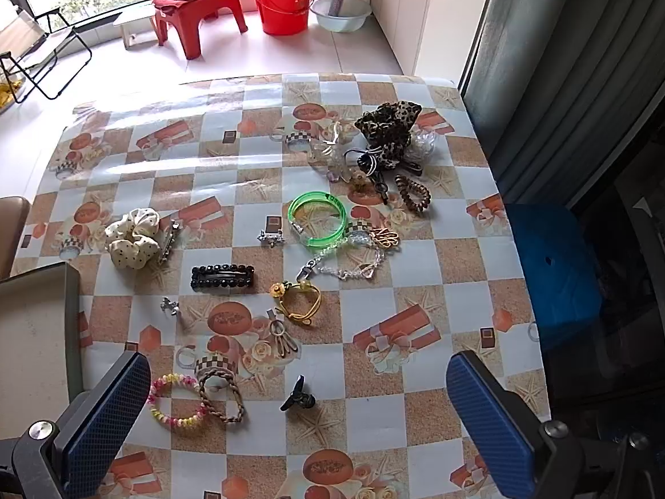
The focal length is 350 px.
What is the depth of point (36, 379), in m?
0.367
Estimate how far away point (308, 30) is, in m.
1.623
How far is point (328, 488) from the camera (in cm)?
31.7
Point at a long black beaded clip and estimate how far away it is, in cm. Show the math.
Location: (215, 275)
Endpoints: (191, 278), (254, 275)
Size in pixels = √((254 − 191)² + (278 − 275)²) = 63 px
Actual size ≈ 8.0 cm
Depth = focal length × actual size ÷ size in pixels = 350 × 8.0 ÷ 63 = 44.4 cm
